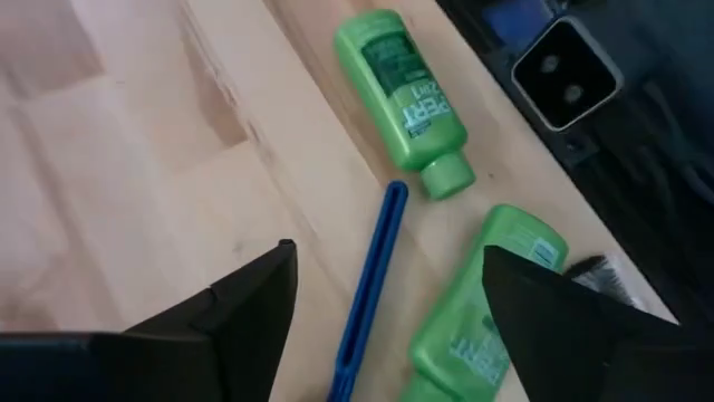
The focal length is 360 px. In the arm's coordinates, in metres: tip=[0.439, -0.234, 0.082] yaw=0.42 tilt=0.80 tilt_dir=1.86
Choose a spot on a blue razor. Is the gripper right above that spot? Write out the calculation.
Blue razor: pixel (369, 279)
Spot straight below the gripper: (367, 299)
Offset right in the picture ~ 0.001 m
Offset up in the picture ~ 0.008 m
Picture right, in the arm's axes = (cos(yaw), sin(yaw)) = (cos(0.42), sin(0.42)) = (0.913, 0.408)
Picture up, in the arm's axes = (-sin(yaw), cos(yaw)) = (-0.408, 0.913)
Move = offset right * picture right + offset up * picture up = 0.001 * (0.913, 0.408) + 0.008 * (-0.408, 0.913) = (-0.002, 0.008) m
Target = tip + move = (0.439, -0.234) + (-0.002, 0.008) = (0.437, -0.226) m
Length of the move = sqrt((-0.002)**2 + 0.008**2) = 0.008 m
Lined up (within 0.02 m)? 0.008 < 0.02, so yes
